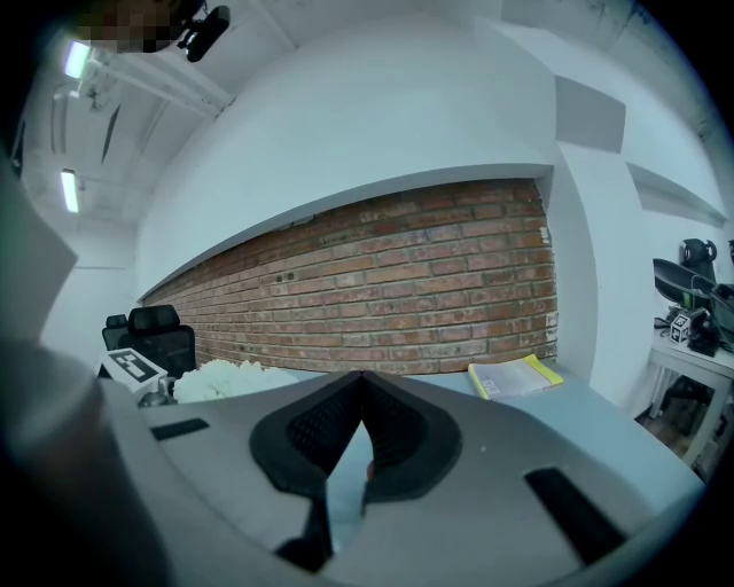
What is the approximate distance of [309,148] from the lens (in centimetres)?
55.7

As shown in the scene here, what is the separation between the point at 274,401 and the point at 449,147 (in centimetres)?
66.4

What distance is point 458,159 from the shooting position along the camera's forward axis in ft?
1.338

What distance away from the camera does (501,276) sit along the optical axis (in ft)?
1.640

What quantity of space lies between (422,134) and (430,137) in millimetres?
28

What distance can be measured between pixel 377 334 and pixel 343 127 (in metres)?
0.797

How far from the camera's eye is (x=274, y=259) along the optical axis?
0.776 m

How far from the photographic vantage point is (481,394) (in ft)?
1.249

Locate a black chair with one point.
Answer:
(143,326)

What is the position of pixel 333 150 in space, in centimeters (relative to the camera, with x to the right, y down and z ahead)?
(-11.0, -49.6, 52.7)

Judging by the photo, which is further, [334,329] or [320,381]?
[334,329]

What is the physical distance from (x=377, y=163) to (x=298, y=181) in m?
0.303

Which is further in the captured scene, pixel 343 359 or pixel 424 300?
pixel 343 359

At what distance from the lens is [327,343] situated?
0.699 metres

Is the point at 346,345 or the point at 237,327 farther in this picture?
the point at 237,327

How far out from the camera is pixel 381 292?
0.627 meters

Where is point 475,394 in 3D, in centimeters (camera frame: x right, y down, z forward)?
(32.0, 30.8, 39.9)

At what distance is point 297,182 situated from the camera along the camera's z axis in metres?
0.572
